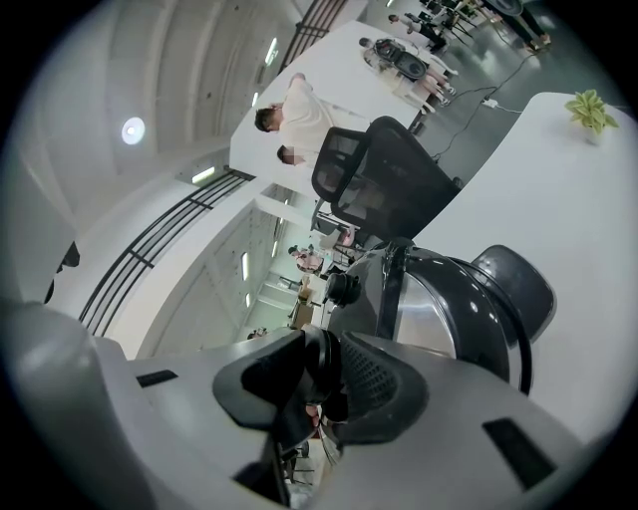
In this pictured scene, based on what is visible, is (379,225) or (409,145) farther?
(379,225)

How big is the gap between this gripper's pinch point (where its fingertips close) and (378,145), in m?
0.70

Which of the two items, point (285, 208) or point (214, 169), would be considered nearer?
point (285, 208)

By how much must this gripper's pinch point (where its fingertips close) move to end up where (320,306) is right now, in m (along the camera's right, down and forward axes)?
(-0.060, 0.778, 2.337)

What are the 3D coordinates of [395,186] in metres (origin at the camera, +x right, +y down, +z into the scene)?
(0.324, -0.321, 0.619)

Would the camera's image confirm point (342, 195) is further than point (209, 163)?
No

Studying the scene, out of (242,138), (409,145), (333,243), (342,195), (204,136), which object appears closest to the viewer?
(409,145)

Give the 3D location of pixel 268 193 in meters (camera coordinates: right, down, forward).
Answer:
(-1.643, -1.853, 4.098)

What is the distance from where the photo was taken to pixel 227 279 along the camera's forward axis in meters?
3.86

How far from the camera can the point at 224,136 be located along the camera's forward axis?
4.54 meters

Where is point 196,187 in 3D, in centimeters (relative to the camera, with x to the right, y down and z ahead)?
(-352.3, -190.4, 321.1)

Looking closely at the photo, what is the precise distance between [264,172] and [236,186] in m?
0.90

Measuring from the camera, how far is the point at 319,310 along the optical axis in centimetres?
255.3

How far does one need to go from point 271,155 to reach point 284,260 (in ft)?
13.53

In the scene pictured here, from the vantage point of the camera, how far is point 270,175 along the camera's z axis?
3803 mm

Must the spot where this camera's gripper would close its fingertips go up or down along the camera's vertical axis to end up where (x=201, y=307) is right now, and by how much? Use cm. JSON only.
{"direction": "down", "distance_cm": 113.7}

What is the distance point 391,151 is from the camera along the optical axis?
520 mm

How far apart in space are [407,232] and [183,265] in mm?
2837

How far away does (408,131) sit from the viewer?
0.44m

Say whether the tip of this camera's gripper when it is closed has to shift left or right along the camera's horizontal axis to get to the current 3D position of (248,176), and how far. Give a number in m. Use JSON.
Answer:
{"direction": "left", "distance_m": 2.287}

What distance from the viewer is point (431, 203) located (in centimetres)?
59.3

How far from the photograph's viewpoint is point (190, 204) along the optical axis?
106.87 inches

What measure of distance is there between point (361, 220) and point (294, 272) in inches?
235.27

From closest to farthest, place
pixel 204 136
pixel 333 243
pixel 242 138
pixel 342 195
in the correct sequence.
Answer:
pixel 342 195, pixel 333 243, pixel 242 138, pixel 204 136

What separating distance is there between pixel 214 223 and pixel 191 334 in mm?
2639

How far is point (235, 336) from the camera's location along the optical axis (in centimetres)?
524.7

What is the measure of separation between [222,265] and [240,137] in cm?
344.3
